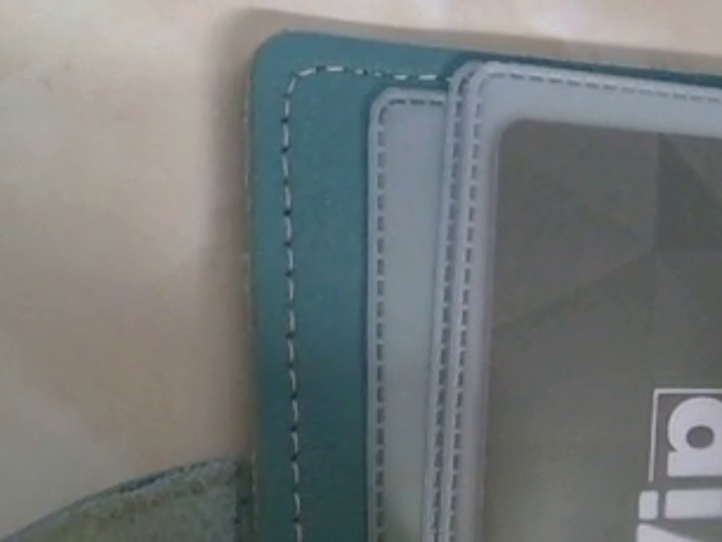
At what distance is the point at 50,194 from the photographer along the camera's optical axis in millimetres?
88

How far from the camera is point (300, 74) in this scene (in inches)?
3.54

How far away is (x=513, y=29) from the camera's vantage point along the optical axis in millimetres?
105

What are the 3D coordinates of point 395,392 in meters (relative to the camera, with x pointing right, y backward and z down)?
(0.003, -0.090, 0.012)

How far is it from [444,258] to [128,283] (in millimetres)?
30

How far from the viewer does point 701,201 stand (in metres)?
0.099

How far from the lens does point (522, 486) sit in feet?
0.305

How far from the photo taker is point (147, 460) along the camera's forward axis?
9.0cm

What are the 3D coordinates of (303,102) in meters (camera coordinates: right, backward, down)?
(-0.005, -0.090, -0.016)

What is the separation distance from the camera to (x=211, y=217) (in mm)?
92

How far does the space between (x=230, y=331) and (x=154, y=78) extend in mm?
25

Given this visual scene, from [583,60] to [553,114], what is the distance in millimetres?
16

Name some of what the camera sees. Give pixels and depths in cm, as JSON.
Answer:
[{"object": "teal card holder", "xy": [307, 307], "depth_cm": 8.9}]

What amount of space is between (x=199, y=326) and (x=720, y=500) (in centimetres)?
6.0

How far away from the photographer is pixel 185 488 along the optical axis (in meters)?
0.088
